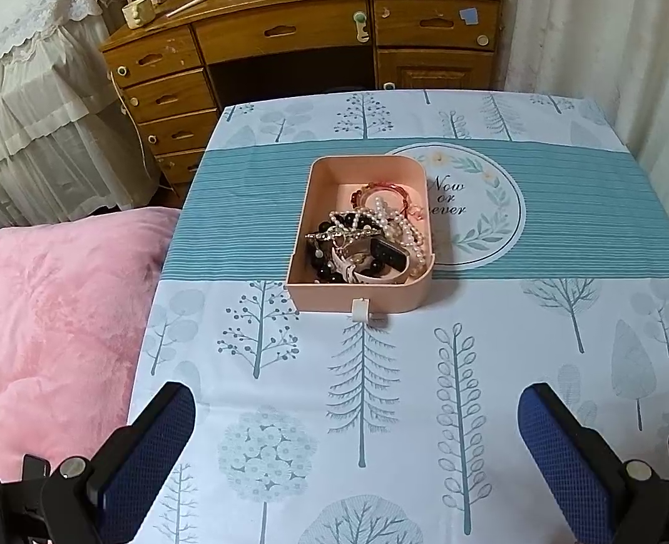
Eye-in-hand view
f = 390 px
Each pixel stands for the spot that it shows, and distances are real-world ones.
| the point at (56, 295) / the point at (292, 530) distance | 63.2 centimetres |
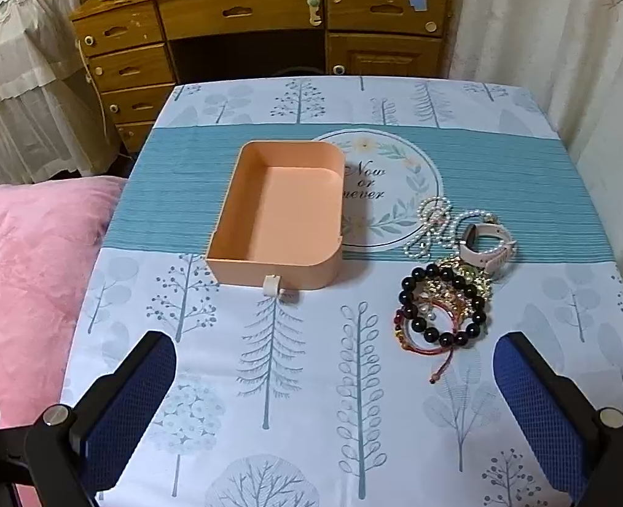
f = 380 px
| the point at (447, 5) / the point at (361, 59) distance | 30.5 centimetres |
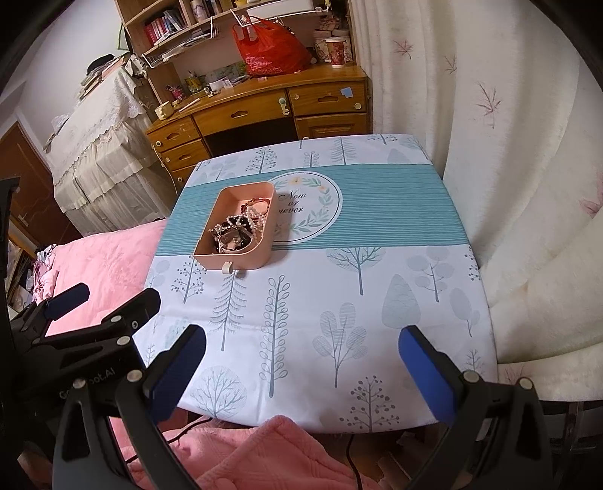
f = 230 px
| the point at (115, 182) / the point at (328, 228) distance | 154.5 centimetres |
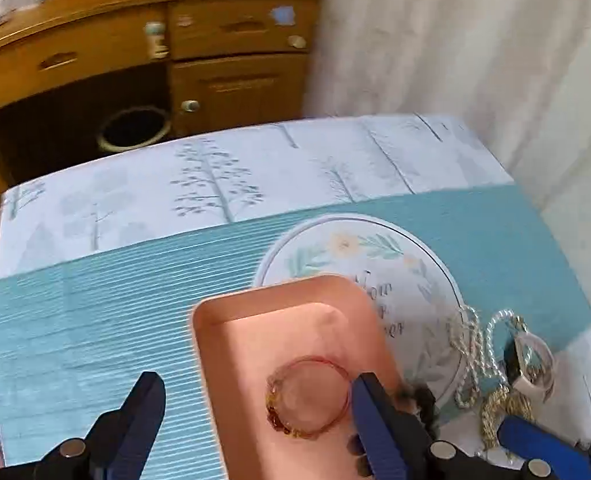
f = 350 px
| the point at (539, 154) / the point at (208, 104) distance | 73.6 centimetres |
